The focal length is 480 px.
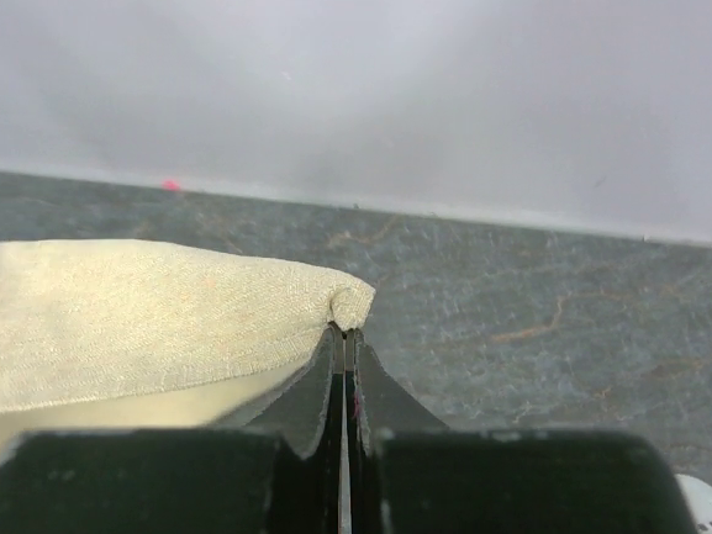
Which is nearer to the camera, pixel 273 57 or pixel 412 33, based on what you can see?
pixel 412 33

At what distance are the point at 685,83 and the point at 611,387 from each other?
32.5 cm

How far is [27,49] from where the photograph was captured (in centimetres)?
51.5

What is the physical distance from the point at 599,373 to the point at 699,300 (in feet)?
0.57

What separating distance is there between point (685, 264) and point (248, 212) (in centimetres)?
58.1

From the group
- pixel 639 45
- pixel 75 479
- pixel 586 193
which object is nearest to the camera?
pixel 75 479

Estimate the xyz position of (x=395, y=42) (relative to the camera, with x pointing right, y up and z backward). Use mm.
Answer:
(37, 211, -454)

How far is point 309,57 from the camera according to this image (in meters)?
0.48

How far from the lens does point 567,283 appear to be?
24.07 inches

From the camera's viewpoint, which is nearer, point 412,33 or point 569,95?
point 412,33

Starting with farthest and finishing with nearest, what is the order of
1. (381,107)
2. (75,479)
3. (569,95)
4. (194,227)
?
(194,227), (381,107), (569,95), (75,479)

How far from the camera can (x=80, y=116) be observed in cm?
59.8

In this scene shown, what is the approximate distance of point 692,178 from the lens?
554 mm

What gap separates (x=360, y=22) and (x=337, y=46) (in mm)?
35

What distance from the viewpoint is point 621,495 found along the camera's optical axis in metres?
0.03

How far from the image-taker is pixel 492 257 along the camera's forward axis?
2.064 feet

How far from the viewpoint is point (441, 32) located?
1.443 ft

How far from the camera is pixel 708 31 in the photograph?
0.41 m

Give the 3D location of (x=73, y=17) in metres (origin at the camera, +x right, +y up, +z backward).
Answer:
(-0.281, 0.248, -0.475)

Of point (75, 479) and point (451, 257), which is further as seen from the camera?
point (451, 257)

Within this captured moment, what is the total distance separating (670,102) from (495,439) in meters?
0.56

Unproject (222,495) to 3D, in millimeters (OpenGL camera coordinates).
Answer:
(-9, -15, -31)

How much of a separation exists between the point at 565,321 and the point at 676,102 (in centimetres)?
26.1
